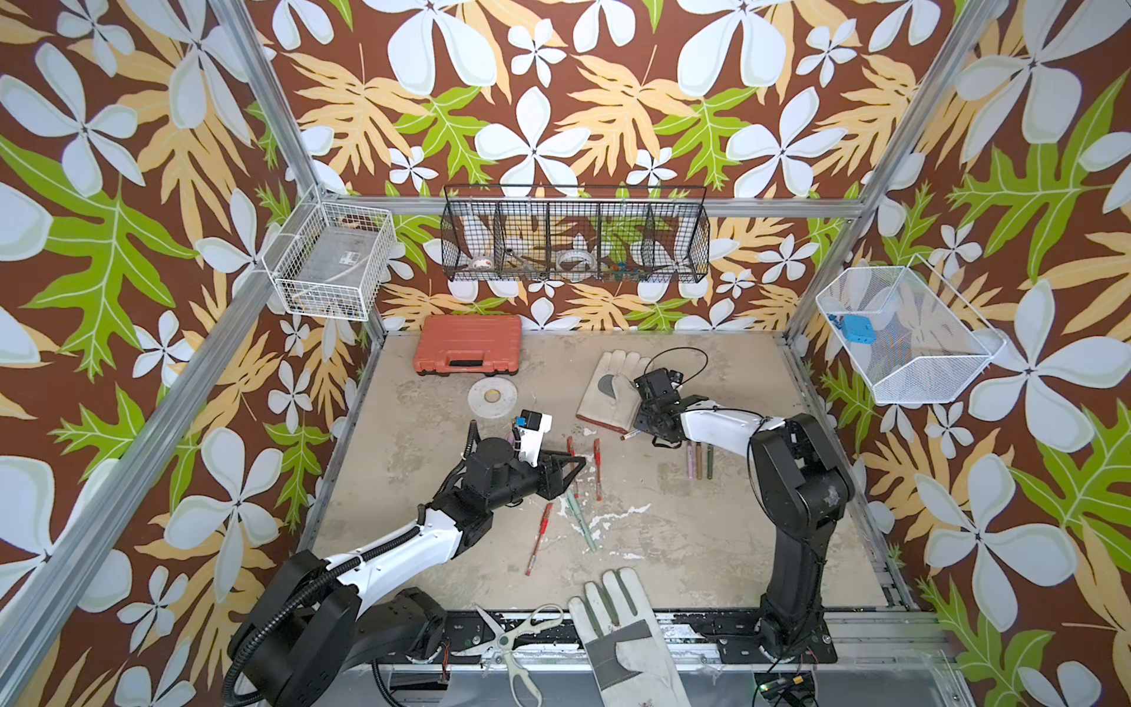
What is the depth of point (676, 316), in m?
1.223
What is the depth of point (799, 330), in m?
1.223
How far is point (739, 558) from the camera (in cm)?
85.1
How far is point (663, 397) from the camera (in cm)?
81.0
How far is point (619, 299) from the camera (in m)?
1.184
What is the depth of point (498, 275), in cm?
91.8
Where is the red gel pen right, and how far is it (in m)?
(597, 456), 0.978 m
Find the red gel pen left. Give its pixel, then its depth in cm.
(549, 508), 90.7 cm
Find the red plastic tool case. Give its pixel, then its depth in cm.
(445, 344), 112.9 cm
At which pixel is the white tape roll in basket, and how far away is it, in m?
(575, 262), 1.100 m
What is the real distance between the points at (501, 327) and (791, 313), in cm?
81.3
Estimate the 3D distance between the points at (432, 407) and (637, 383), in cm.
52.5
